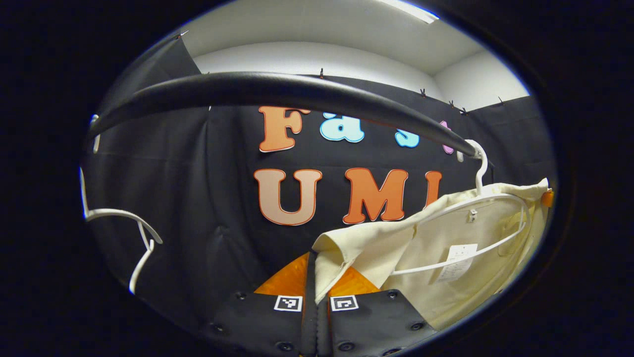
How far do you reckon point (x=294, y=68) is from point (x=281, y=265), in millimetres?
They're about 1483 mm apart.
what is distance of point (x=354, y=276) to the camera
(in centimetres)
I'd estimate 9.5 cm.
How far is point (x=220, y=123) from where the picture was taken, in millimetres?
Roughly 694 mm from the viewpoint.
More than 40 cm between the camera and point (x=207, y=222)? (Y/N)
Y
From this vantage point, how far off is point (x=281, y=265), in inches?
Maybe 29.1 in.
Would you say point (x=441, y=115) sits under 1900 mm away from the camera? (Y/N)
Y
